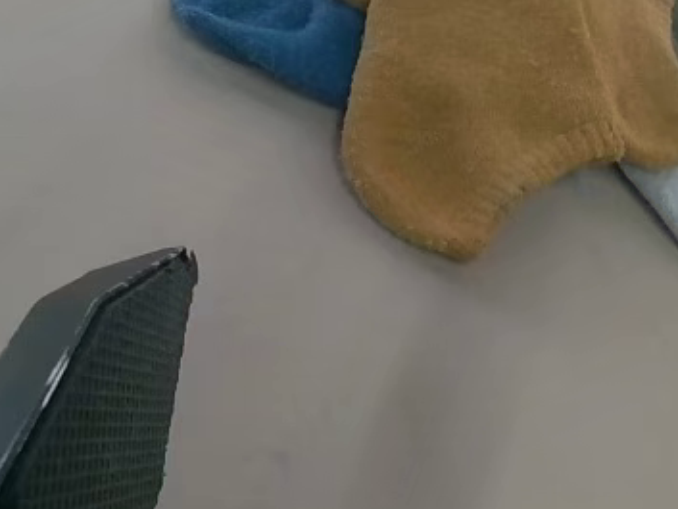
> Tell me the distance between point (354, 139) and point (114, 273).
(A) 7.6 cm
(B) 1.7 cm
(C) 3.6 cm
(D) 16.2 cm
D
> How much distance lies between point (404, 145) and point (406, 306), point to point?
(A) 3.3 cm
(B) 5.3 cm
B
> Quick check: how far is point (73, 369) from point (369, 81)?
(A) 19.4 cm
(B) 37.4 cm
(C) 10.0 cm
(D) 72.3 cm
A
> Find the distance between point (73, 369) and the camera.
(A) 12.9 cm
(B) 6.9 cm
B
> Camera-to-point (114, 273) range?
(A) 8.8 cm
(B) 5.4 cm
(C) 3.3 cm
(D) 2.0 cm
A
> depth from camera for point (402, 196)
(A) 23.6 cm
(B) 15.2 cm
A
